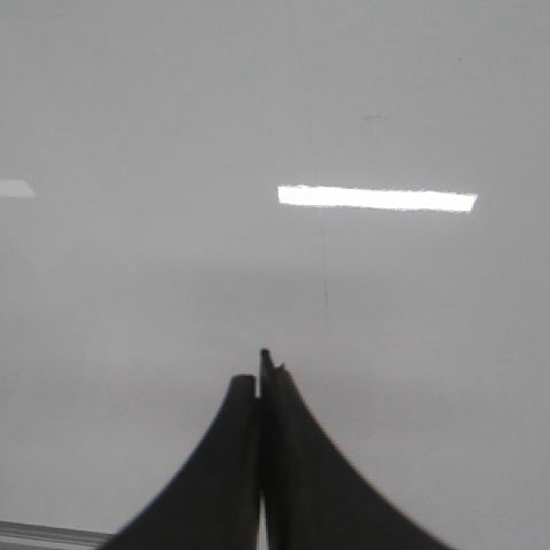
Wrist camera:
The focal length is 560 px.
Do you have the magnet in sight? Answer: nope
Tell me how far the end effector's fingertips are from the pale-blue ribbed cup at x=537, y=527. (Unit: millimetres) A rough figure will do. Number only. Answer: not found
how much sideways and how much vertical for the gripper to target the whiteboard at x=119, y=103
(Unit: millimetres) A rough figure will do. Number only. Positive means right and up. Answer: [-80, 42]
